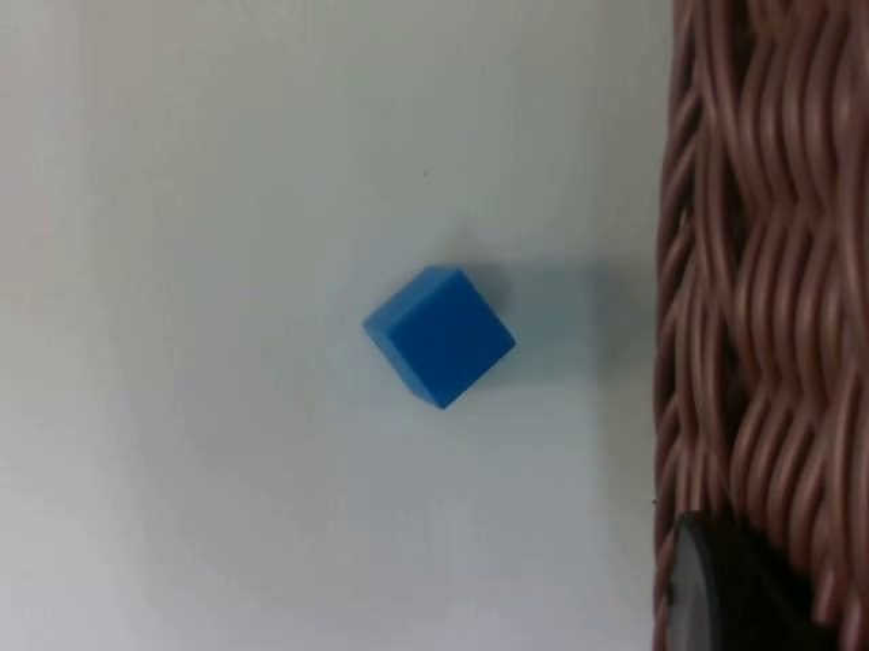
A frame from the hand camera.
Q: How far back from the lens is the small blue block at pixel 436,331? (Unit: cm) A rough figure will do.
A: The depth is 24 centimetres.
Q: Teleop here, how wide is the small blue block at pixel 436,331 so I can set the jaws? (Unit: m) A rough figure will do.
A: The small blue block at pixel 436,331: about 0.03 metres.
